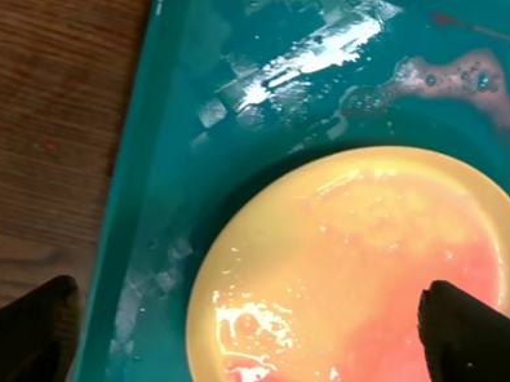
How far away along the pointing direction is the orange-smeared plate near x=367, y=266 from the gripper fingertips?
100 mm

Quick one: is the orange-smeared plate near x=367, y=266 leftward of the tool tip? Answer yes or no.
no

